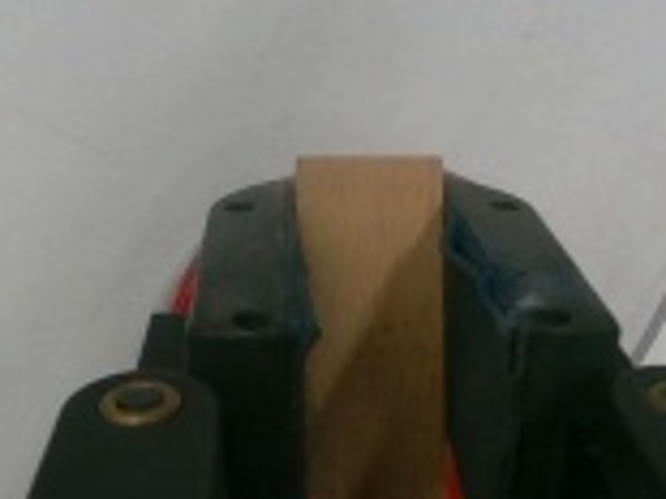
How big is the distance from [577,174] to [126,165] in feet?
0.294

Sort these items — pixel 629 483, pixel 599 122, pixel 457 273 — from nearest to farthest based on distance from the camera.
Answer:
pixel 629 483
pixel 457 273
pixel 599 122

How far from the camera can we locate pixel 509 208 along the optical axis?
104 mm

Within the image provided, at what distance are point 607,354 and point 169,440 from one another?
0.128ft

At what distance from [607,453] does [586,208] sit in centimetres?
10.9

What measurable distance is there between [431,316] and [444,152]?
89 mm

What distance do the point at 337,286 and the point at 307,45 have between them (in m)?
0.103

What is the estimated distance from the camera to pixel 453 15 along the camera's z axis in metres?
0.192

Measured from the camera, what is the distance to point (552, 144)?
0.605 feet

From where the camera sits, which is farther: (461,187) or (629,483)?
(461,187)

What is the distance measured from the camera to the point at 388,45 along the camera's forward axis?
0.192 meters

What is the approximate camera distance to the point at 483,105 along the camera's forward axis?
0.615 ft

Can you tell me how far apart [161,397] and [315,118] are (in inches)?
4.71

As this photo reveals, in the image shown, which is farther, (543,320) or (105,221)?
(105,221)

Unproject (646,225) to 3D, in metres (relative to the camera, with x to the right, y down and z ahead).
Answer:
(0.060, -0.004, 0.180)

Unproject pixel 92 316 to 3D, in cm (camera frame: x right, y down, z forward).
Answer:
(-4.8, 1.3, 18.5)

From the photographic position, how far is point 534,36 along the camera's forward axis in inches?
7.46

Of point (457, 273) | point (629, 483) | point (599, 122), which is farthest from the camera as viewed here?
point (599, 122)

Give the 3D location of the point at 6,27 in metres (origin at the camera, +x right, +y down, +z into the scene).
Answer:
(-0.069, -0.046, 0.199)

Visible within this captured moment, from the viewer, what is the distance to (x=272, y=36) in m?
0.194

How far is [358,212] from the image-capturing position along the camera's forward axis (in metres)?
0.101

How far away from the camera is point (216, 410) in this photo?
0.076 metres

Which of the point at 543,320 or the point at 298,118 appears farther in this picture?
the point at 298,118
